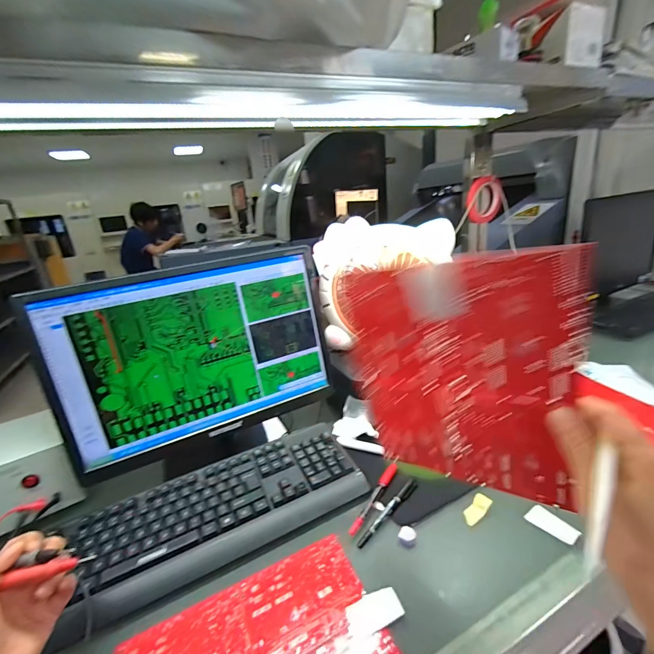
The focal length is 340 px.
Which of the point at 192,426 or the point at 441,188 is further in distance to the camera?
the point at 441,188

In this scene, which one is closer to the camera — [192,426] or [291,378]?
[192,426]

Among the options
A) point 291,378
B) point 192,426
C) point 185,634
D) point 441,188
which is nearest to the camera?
point 185,634

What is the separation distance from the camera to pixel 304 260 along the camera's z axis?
0.595 m

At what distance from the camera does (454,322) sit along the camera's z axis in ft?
1.007

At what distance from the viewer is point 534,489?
33.2cm

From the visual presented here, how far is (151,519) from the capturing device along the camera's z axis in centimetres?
45.6

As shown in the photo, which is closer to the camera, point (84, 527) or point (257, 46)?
point (257, 46)

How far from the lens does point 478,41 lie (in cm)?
51.6

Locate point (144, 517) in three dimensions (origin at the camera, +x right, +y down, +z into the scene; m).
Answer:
(-0.249, 0.260, 0.460)

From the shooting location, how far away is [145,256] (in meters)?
2.297

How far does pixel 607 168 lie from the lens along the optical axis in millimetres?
1340

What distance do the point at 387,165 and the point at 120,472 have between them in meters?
2.487

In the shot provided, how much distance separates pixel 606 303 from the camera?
1.104 m

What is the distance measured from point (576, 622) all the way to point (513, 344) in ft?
1.324

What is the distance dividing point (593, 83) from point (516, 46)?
0.179 m

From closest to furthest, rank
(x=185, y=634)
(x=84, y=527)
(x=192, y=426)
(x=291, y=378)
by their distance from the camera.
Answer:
1. (x=185, y=634)
2. (x=84, y=527)
3. (x=192, y=426)
4. (x=291, y=378)

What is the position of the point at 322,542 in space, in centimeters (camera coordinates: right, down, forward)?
(-0.6, 28.3, 44.0)

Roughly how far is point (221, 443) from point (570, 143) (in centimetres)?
183.4

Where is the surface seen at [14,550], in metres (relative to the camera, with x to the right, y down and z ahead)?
(-0.283, 0.202, 0.304)

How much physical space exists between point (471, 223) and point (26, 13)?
0.880m

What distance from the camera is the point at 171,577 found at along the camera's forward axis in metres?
0.405

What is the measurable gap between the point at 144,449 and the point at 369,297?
1.413ft
